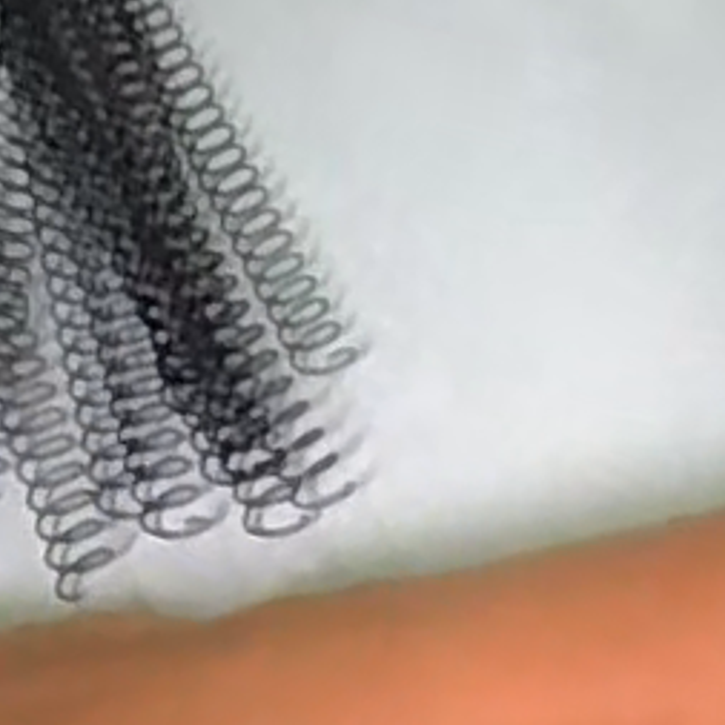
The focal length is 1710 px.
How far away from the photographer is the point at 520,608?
270 mm

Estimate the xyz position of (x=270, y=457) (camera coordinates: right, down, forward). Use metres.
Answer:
(-0.017, 0.018, 0.326)

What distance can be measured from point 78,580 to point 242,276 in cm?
7.1

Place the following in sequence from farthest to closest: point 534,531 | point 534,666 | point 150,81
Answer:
1. point 150,81
2. point 534,531
3. point 534,666

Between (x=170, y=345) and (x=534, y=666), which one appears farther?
(x=170, y=345)

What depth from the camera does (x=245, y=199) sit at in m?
0.360

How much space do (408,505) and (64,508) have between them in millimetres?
64

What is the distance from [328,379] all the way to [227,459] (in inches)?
1.06

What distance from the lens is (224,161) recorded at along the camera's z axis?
1.199 ft

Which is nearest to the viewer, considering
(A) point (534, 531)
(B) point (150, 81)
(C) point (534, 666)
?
(C) point (534, 666)

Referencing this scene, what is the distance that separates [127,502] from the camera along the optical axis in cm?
32.2

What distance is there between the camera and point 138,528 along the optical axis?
0.320 m

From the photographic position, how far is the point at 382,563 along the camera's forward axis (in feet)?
1.057

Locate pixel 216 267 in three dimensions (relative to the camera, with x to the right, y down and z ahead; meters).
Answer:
(-0.030, -0.019, 0.347)

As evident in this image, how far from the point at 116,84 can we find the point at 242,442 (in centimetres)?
9.2

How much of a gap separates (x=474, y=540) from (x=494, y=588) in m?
0.050

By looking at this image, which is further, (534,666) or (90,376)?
(90,376)

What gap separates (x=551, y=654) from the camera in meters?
0.263

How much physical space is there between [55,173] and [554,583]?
147 mm

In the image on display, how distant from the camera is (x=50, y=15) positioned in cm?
37.7

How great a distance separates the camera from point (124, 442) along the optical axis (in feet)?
1.073

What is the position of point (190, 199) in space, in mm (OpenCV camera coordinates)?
(-36, -34, 358)

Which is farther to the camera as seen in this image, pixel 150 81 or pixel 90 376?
pixel 150 81
